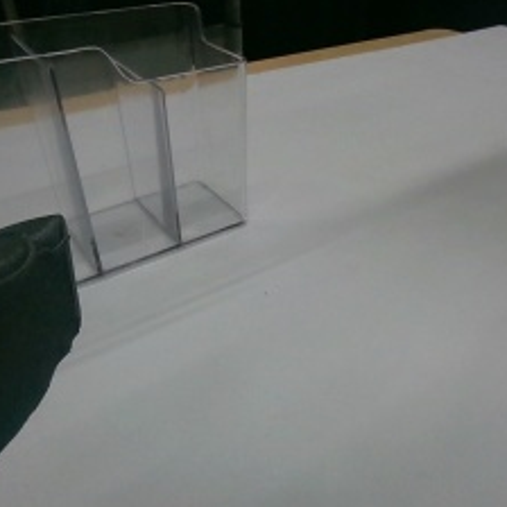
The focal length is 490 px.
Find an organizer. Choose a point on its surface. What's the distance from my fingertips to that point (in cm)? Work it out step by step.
Where the fingertips would meet: pixel (317, 266), depth ≈ 11.2 cm
Organizer: pixel (82, 105), depth ≈ 19.1 cm
Ahead = object depth - fingertip depth = 19.1 - 11.2 = 7.9 cm
Right of the fingertips ≈ -8.5 cm
Down from the fingertips ≈ -6.2 cm
Distance = √(ahead² + right² + down²) = √(7.9² + (-8.5)² + (-6.2)²) = 13.2 cm
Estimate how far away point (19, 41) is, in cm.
20.8
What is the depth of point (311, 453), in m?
0.162
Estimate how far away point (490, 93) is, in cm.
45.6
